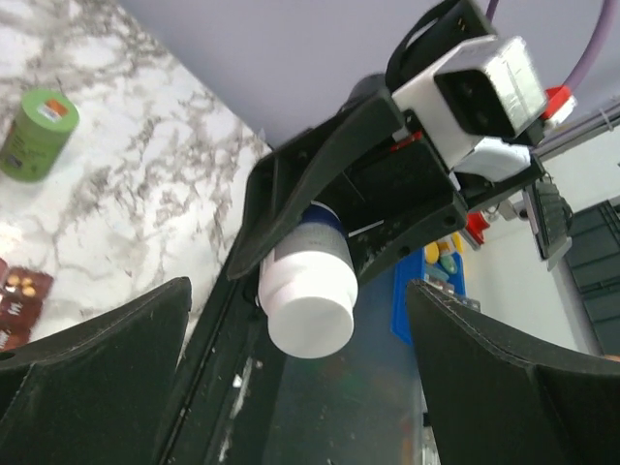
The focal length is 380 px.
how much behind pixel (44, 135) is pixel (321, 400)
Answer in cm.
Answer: roughly 24 centimeters
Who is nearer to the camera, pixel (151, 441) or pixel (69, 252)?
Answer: pixel (151, 441)
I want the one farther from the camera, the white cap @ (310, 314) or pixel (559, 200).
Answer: pixel (559, 200)
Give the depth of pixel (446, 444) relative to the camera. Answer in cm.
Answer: roughly 10 centimeters
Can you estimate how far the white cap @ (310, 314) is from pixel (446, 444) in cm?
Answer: roughly 8 centimeters
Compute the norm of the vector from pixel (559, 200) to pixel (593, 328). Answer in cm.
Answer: roughly 163 centimeters
